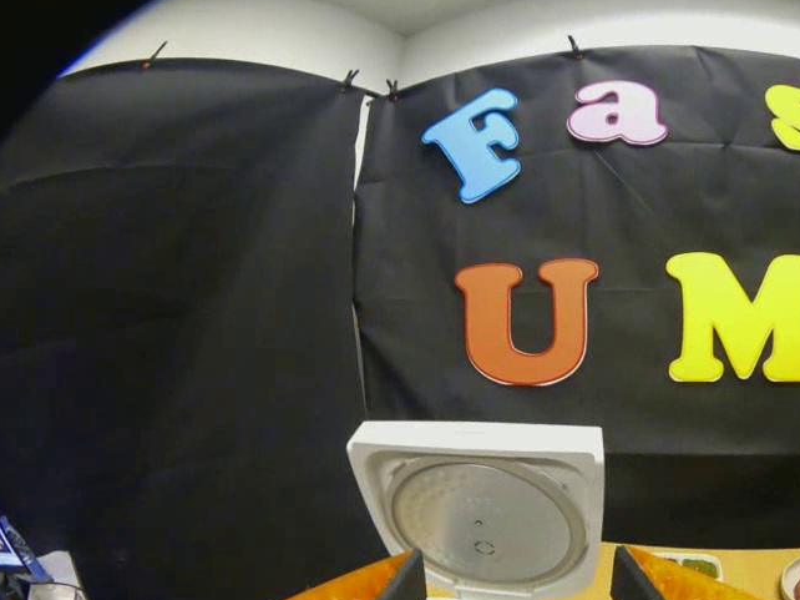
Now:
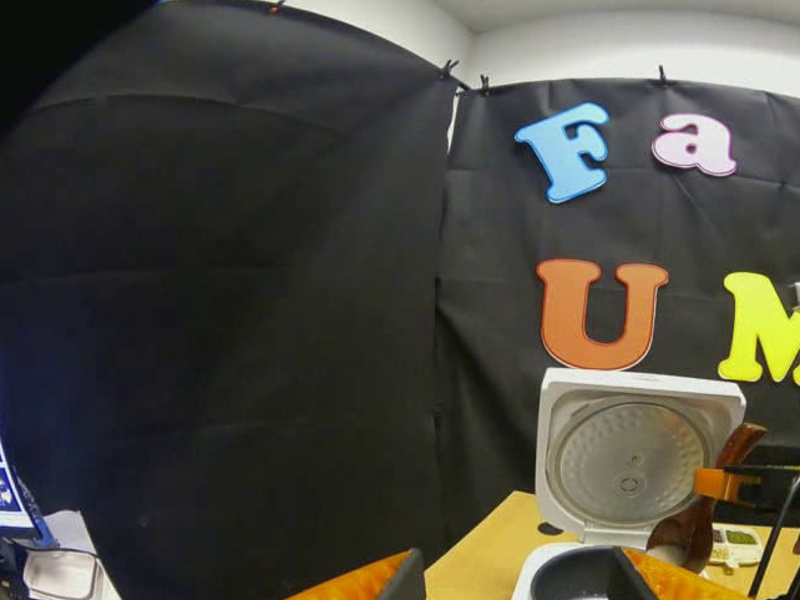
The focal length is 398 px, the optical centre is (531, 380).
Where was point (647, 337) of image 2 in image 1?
[581, 342]
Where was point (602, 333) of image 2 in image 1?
[531, 342]
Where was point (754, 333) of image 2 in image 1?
[709, 324]
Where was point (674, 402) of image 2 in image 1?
[498, 461]
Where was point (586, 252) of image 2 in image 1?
[505, 253]
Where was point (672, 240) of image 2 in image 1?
[600, 226]
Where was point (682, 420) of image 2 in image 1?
[516, 479]
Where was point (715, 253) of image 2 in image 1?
[653, 235]
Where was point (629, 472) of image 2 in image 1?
[479, 535]
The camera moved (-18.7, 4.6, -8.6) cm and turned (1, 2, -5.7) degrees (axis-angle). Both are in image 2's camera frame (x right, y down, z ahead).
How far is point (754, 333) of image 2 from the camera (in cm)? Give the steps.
Same point in image 1: (709, 324)
Lens distortion: too large to triangulate
Estimated depth ≈ 81.9 cm
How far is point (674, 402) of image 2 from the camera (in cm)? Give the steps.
Same point in image 1: (498, 461)
Lens distortion: too large to triangulate
Estimated depth ≈ 38.9 cm
